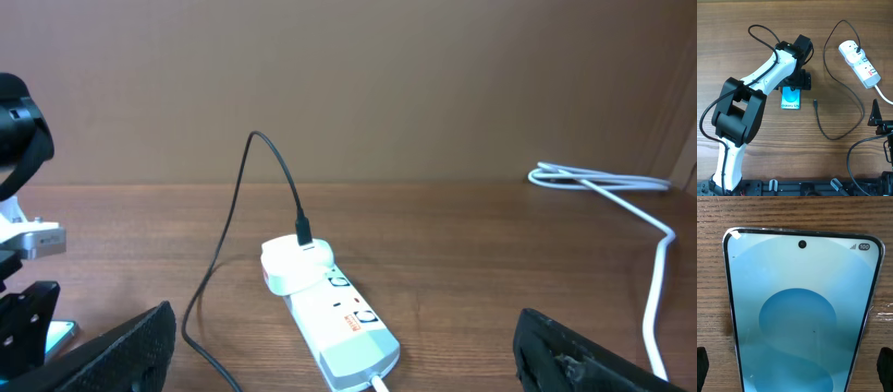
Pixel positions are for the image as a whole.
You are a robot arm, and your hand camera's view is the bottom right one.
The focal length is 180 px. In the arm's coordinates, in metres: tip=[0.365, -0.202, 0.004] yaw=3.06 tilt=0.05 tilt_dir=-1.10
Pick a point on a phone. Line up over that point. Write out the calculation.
Phone: pixel (802, 316)
Where the gripper would land: (793, 349)
Error right in the picture ~ 0.005 m
Error up in the picture ~ 0.022 m
Picture right, in the arm's axes = (cos(yaw), sin(yaw)) = (cos(3.06), sin(3.06)) = (-0.997, 0.082)
Picture up, in the arm's axes = (-sin(yaw), cos(yaw)) = (-0.082, -0.997)
Move = error right * picture right + error up * picture up = 0.005 * (-0.997, 0.082) + 0.022 * (-0.082, -0.997) = (-0.007, -0.022) m
Goal = tip + move = (0.365, -0.202) + (-0.007, -0.022) = (0.358, -0.224) m
Length of the move = sqrt((-0.007)**2 + (-0.022)**2) = 0.023 m
Lined up before moving (within 0.02 m)? 0.023 >= 0.02, so no
